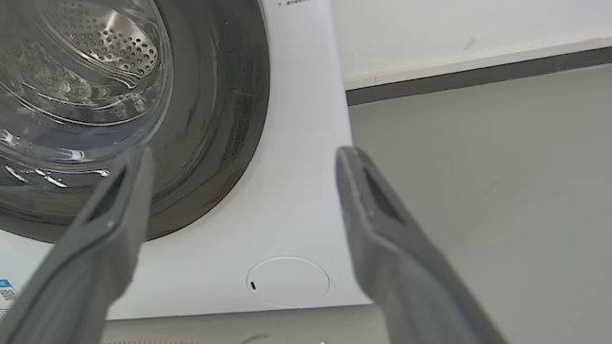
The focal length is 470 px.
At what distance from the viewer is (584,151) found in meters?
0.913

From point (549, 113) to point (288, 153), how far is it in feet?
2.352

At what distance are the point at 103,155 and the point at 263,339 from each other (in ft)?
1.195

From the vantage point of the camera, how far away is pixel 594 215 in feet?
2.629

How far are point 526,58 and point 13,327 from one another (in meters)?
1.179

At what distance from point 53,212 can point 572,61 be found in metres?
1.102

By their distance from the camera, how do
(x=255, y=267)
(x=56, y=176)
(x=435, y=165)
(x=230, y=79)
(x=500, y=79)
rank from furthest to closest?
(x=500, y=79), (x=435, y=165), (x=255, y=267), (x=56, y=176), (x=230, y=79)

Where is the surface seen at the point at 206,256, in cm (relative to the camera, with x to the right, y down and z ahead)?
(-13.7, 11.4, 63.0)

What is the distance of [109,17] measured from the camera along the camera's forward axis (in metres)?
0.474

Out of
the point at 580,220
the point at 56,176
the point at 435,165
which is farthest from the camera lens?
the point at 435,165

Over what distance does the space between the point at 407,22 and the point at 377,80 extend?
14.7cm

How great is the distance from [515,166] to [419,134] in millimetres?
197

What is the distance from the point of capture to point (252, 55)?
402 mm

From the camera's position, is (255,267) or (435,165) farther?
(435,165)

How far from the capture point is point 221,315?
0.741 meters

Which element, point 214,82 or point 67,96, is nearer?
point 214,82

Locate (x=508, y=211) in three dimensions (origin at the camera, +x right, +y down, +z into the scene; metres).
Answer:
(0.328, 0.062, 0.835)

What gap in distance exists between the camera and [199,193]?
503mm

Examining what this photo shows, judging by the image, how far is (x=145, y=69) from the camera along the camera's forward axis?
1.687 ft

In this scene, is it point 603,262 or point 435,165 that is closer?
point 603,262

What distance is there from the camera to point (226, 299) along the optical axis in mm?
690

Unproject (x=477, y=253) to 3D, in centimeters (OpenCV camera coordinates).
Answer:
(25.8, 12.4, 77.9)

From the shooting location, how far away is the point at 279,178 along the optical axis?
1.790ft
